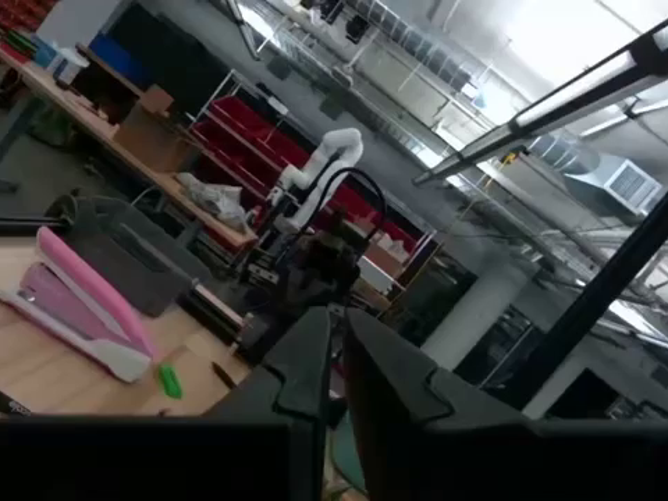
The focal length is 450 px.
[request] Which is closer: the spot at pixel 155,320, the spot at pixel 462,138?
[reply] spot at pixel 155,320
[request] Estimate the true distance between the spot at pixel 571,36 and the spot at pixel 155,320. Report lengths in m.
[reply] 3.25
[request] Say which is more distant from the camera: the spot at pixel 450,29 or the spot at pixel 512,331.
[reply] spot at pixel 512,331
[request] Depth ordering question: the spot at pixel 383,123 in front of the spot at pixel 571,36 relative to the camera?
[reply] no
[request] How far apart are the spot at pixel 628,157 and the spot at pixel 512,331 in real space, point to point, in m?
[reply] 2.01
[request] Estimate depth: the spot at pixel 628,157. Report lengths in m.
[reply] 3.83
